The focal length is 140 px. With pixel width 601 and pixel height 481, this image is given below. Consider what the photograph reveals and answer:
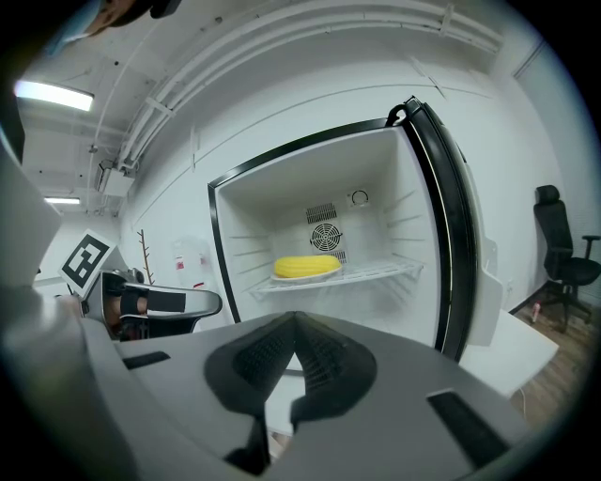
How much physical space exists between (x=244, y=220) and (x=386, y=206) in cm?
36.3

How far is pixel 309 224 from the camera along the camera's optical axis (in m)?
0.434

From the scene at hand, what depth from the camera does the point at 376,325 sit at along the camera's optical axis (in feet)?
1.030

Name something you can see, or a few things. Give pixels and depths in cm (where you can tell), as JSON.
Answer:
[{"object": "corn", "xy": [307, 268], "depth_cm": 29.6}, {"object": "black chair", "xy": [559, 255]}, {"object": "fridge", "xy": [273, 211], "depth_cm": 46.5}]

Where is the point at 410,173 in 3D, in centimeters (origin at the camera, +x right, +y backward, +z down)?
(18.6, -18.4, -11.2)

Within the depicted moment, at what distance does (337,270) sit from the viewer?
0.903 ft

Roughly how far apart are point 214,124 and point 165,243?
4.849 feet

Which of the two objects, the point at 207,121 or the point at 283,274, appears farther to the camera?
the point at 207,121

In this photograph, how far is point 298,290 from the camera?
0.453 m

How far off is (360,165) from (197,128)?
2.086 metres

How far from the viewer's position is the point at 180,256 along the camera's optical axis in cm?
99.9

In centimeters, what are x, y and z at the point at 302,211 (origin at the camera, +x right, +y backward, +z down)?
(1.7, -43.8, -9.2)

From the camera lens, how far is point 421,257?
20.7cm

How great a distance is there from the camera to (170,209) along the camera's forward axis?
1.396 meters

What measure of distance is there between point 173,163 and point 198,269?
1.523m

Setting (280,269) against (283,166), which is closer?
(283,166)

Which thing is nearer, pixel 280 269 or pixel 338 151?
pixel 338 151

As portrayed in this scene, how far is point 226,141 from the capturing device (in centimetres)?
112.2
